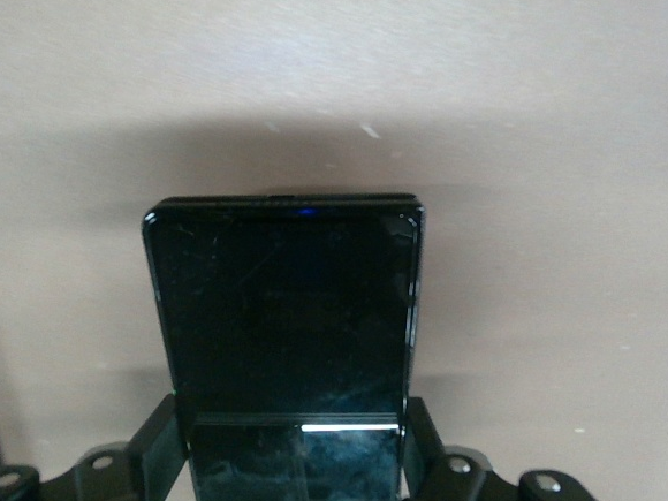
Where along the depth axis is the phone at pixel x=290, y=308, counting from the camera (cm)? Number only.
11.6
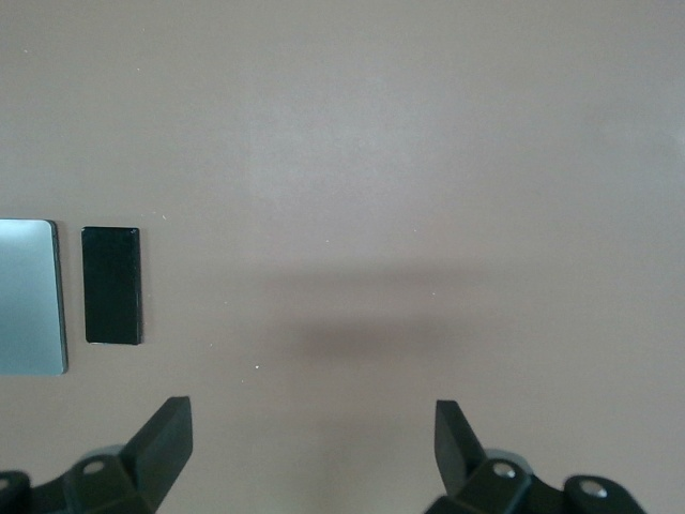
Where along the depth axis is the surface at x=138, y=403, counting from the camera (cm)? Number only.
57.2
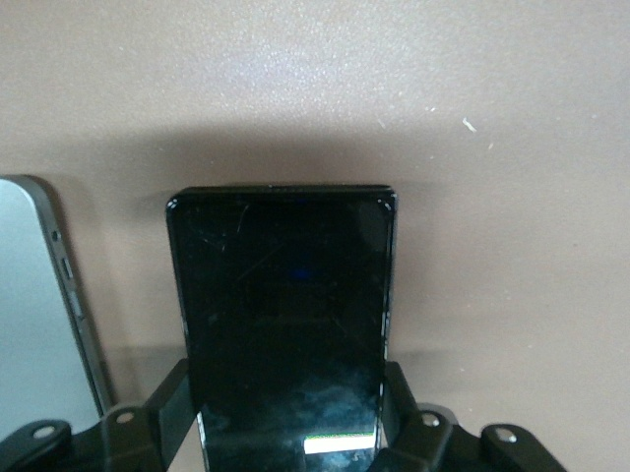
Where along the depth axis is the slim black glossy-faced phone at pixel x=283, y=324, counting from the camera (cm)? Number only.
12.3
